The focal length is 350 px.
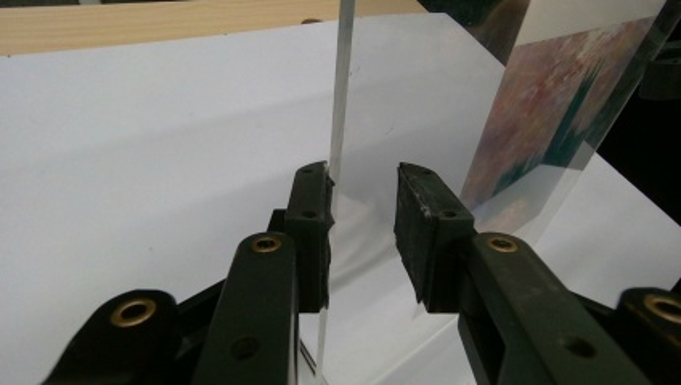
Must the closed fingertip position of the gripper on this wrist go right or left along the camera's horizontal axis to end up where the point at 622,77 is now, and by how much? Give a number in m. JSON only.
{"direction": "right", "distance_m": 0.161}

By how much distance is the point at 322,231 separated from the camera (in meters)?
0.08

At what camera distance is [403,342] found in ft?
0.87

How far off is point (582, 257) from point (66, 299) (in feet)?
1.52

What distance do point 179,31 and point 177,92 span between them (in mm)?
114

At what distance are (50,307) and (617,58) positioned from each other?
14.23 inches

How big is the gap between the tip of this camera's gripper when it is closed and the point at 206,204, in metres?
0.21

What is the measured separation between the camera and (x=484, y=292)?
6.7 cm

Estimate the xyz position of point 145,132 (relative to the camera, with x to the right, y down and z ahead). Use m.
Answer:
(-0.171, -0.053, 0.304)

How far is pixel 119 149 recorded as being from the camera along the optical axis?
288mm

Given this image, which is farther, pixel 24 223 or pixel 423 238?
pixel 24 223

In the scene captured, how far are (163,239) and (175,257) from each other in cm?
1.8

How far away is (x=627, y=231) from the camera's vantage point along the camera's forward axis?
16.63 inches

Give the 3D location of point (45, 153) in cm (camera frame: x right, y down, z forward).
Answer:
(-22.9, -3.1, 26.8)

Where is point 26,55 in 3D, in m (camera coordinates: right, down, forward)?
(-0.281, -0.123, 0.310)

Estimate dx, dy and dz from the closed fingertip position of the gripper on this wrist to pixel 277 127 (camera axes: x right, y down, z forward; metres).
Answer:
(-0.069, -0.061, 0.242)

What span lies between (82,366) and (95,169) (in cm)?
27.7

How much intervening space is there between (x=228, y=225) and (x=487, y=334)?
24.1 cm

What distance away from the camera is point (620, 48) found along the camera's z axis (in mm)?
182

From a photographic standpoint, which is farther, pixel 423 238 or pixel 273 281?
pixel 423 238

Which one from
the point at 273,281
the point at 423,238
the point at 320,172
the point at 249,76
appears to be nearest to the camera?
the point at 273,281

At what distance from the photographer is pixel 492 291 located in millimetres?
64

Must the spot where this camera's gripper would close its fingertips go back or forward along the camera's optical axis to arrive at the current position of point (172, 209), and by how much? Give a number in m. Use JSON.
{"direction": "forward", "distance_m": 0.166}

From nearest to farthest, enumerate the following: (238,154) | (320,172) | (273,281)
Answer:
(273,281) → (320,172) → (238,154)

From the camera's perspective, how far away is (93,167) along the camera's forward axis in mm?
273

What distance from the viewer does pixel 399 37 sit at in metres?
0.09

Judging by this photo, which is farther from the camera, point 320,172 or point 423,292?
point 320,172
